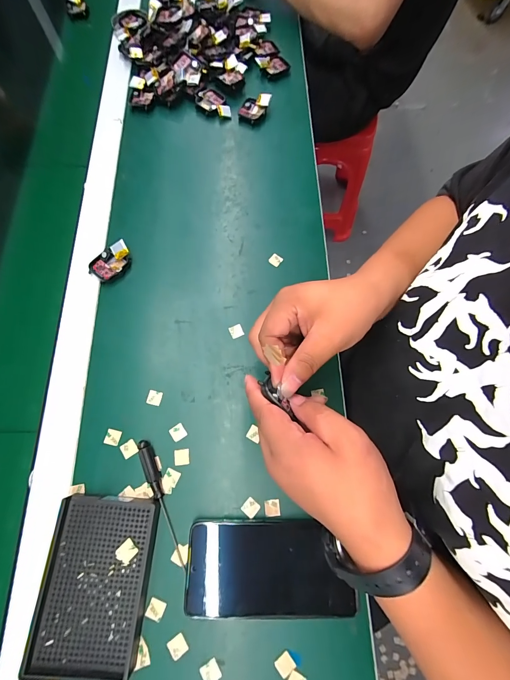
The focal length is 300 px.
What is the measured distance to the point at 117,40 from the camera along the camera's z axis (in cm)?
51.3

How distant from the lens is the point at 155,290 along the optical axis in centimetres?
38.7

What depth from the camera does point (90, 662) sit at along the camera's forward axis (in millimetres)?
262

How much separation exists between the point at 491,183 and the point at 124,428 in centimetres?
42.8

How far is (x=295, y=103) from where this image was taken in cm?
50.5

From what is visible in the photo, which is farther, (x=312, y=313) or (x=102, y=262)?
(x=102, y=262)

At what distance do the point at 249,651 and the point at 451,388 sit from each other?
0.985 feet

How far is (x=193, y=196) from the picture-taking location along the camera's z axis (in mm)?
443

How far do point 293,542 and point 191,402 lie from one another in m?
0.177

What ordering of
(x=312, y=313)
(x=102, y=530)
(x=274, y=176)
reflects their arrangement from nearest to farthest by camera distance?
(x=312, y=313)
(x=102, y=530)
(x=274, y=176)

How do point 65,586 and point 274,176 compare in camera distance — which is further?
point 274,176

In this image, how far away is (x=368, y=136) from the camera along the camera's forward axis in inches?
35.89

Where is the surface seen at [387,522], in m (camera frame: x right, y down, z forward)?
(0.091, 0.125, 0.207)

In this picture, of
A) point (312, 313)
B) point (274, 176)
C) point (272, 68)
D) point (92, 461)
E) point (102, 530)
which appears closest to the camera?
point (312, 313)

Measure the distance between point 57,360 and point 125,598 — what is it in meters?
0.258

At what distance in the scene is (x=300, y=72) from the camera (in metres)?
0.525

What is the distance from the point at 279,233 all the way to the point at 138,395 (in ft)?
0.929

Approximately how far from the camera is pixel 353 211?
3.765ft

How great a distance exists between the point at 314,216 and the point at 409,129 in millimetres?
1560

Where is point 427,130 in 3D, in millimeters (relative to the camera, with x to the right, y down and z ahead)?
(883, -1075, 1551)

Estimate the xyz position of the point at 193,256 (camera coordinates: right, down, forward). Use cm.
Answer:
(-8.3, -11.3, 40.8)

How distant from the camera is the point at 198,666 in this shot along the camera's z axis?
277mm

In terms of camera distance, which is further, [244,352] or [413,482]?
[244,352]
